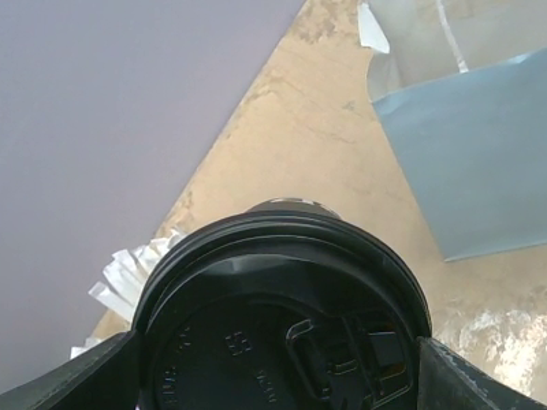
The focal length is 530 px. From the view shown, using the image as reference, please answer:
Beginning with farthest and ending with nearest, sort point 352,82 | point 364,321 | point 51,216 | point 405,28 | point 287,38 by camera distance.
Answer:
point 287,38 → point 352,82 → point 51,216 → point 405,28 → point 364,321

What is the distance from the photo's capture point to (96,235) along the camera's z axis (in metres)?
0.71

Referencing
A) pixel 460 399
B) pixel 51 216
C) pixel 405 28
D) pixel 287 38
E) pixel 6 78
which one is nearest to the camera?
pixel 460 399

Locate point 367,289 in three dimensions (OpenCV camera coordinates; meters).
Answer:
(0.025, 0.022, 0.137)

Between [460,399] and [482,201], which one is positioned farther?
[482,201]

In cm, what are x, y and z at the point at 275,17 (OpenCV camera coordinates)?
(0.4, -28.2, 83.6)

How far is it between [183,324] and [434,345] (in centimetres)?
6.6

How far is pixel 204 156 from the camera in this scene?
2.649 ft

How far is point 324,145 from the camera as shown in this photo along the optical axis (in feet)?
2.35

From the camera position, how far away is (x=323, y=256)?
0.457 ft

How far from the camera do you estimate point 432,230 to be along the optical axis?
1.666ft

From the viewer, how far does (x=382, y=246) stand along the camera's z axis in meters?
0.15

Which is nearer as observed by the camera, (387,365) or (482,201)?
(387,365)

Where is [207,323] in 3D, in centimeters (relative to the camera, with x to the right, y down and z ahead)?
(-1.8, 3.2, 14.3)

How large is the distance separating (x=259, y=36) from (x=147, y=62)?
199mm

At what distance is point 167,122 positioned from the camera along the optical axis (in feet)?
2.45

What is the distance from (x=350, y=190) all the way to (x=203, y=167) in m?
0.24

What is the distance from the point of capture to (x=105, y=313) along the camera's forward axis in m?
0.75

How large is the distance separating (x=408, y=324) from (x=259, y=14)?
742 mm

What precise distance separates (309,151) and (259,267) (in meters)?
0.59

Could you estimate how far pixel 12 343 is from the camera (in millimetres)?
667

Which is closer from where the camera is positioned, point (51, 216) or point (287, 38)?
point (51, 216)
